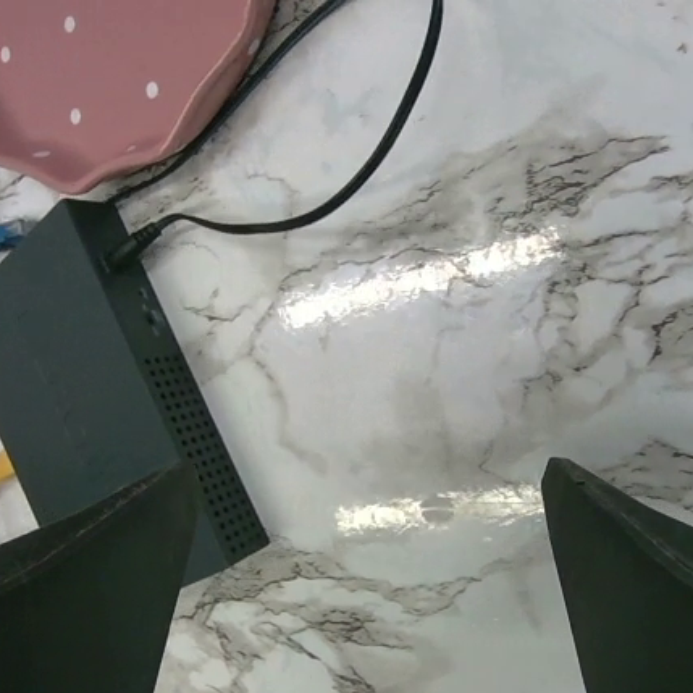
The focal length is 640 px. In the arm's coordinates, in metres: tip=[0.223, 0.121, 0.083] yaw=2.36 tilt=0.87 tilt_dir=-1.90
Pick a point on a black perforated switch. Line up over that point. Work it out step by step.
Black perforated switch: at (92, 399)
Where the gripper would land: (472, 428)
Offset right in the picture ≈ -0.152 m
Offset up in the picture ≈ 0.006 m
Picture right, in the arm's axes = (cos(yaw), sin(yaw)) = (cos(2.36), sin(2.36)) = (-0.710, 0.704)
Picture up, in the arm's axes = (-sin(yaw), cos(yaw)) = (-0.704, -0.710)
Move = offset right · picture right + offset up · picture up = -0.152 · (-0.710, 0.704) + 0.006 · (-0.704, -0.710) = (0.104, -0.111) m
New position = tip + move = (0.223, 0.121) + (0.104, -0.111) = (0.327, 0.010) m
Distance to move = √(0.104² + (-0.111)²) = 0.152 m
Lined up to begin with (within 0.02 m)? 0.152 ≥ 0.02, so no
